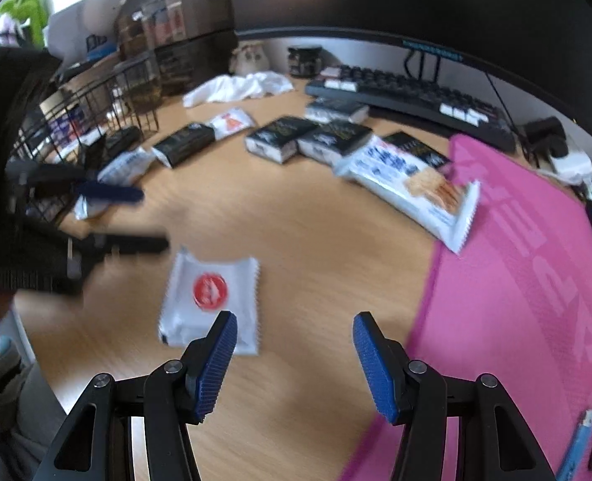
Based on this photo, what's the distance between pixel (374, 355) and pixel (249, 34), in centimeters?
The estimated distance from pixel (249, 34) to pixel (374, 355) is 40.5 centimeters.
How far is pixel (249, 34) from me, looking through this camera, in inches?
Seen from the camera, pixel (249, 34) lies at a depth of 11.0 inches.
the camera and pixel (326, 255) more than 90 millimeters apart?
Yes.
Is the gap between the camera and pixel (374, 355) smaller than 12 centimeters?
Yes.
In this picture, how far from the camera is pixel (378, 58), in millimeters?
From the lens, pixel (378, 58) is about 357 millimeters away.
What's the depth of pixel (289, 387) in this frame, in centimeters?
From where the picture was taken, pixel (289, 387) is about 11.3 centimeters away.
